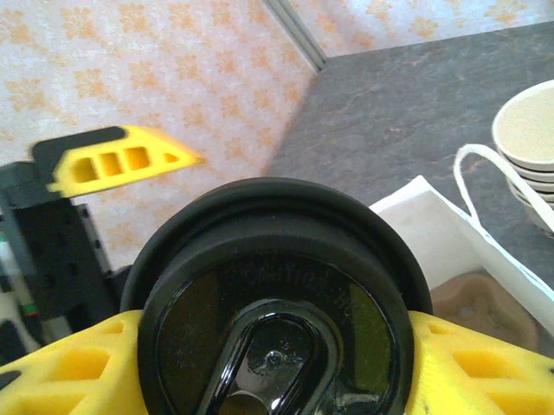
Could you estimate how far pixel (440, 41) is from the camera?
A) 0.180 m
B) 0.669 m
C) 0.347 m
B

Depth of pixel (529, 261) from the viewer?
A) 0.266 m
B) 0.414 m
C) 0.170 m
B

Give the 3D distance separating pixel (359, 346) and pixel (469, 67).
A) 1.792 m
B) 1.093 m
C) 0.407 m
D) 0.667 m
D

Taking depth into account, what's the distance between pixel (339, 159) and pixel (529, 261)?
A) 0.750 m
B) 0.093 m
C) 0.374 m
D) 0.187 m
C

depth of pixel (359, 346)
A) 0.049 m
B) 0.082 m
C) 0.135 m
B

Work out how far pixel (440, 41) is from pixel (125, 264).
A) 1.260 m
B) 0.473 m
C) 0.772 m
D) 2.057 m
C

